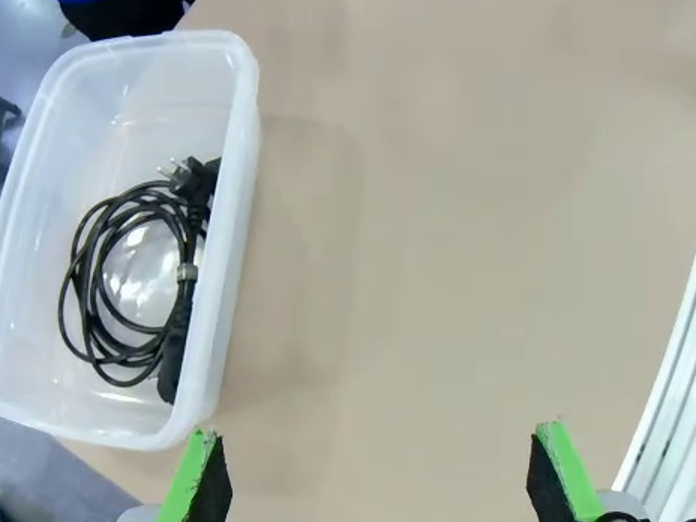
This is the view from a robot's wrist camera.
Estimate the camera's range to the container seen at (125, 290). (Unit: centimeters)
48 centimeters.
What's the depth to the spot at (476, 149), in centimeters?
49 centimeters.
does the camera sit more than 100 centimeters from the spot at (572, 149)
No.
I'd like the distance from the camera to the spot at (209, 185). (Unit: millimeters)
459 millimeters.
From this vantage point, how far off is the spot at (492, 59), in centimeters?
51 centimeters.
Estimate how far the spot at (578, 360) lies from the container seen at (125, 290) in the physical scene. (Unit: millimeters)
411 millimeters.
